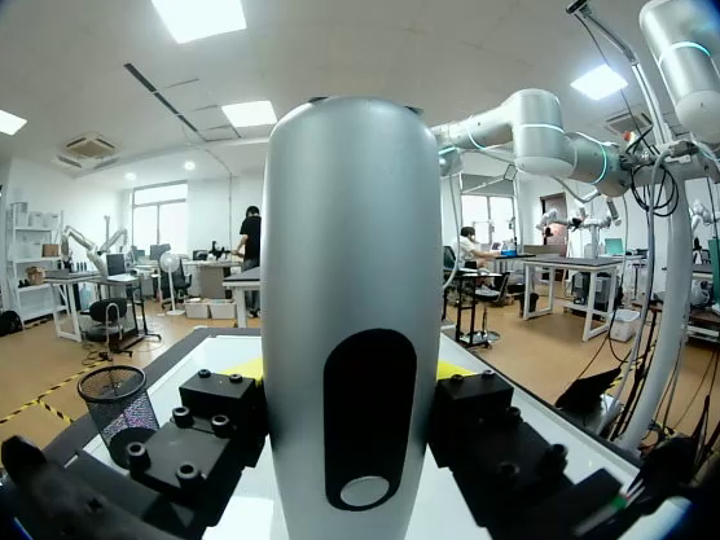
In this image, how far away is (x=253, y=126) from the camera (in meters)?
3.11

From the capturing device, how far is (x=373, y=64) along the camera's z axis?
6.495 feet

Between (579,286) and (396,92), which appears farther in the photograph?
(579,286)

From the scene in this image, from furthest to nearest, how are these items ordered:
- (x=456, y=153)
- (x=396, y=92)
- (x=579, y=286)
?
1. (x=579, y=286)
2. (x=396, y=92)
3. (x=456, y=153)

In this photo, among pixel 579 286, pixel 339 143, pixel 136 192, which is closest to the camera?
pixel 339 143

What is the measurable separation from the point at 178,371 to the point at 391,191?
529 mm

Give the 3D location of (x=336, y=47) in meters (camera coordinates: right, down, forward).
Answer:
(-0.180, -1.834, 1.704)

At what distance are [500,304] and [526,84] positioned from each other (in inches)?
120.90

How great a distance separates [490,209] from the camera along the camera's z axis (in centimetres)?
477.3

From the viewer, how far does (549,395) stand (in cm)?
132.4

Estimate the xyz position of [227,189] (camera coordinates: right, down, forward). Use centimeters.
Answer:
(-261.3, -156.9, 479.0)

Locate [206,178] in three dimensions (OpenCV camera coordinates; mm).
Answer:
(-3121, -1853, 4729)

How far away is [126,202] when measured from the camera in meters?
4.44

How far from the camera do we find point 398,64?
1975 mm

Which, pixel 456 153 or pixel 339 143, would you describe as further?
pixel 456 153

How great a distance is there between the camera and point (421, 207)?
0.247ft

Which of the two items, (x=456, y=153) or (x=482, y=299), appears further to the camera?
(x=482, y=299)

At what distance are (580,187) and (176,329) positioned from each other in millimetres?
7446

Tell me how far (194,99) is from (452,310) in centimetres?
394.2

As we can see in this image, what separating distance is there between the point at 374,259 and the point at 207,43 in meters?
2.46

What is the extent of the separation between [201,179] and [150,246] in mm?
1778

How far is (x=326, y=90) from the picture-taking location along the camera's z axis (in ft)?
7.96

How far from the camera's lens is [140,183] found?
14.014 feet
